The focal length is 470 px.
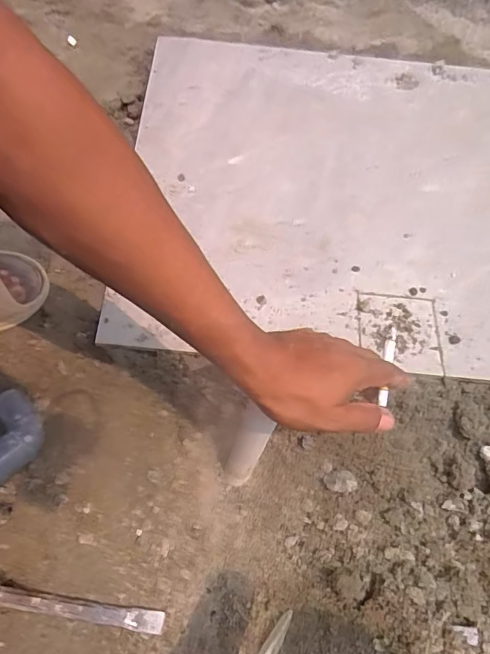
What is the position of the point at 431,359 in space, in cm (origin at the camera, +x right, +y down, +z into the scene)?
(22.3, 4.4, 57.8)

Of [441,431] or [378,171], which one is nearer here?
[441,431]

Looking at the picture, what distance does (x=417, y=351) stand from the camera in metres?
0.582

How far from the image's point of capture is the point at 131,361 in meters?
0.549

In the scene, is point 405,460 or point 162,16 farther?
point 162,16

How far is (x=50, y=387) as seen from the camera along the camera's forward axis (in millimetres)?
541

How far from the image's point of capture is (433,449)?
55.2cm

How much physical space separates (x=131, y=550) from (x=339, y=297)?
39.3 cm

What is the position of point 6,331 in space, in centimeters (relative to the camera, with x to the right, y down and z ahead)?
(-30.9, 0.8, 58.5)

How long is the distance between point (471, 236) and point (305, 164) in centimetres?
25.0

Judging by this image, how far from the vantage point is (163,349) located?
0.548 meters

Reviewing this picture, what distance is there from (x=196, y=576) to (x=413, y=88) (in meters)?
0.818

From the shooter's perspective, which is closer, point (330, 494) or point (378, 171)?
point (330, 494)

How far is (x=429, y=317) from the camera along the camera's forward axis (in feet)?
2.006

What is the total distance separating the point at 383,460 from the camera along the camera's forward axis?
520mm

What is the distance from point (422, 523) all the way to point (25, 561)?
1.381 feet

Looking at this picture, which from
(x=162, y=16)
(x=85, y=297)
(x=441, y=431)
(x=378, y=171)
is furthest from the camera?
(x=162, y=16)

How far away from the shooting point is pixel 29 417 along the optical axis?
484 millimetres

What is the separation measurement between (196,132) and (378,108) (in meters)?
0.294

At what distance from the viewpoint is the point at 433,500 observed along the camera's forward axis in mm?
517

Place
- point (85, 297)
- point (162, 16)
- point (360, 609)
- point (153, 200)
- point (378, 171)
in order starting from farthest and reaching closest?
point (162, 16), point (378, 171), point (85, 297), point (360, 609), point (153, 200)

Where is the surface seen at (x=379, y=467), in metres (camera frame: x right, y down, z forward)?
(0.150, 0.160, 0.518)

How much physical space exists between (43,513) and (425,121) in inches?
30.93
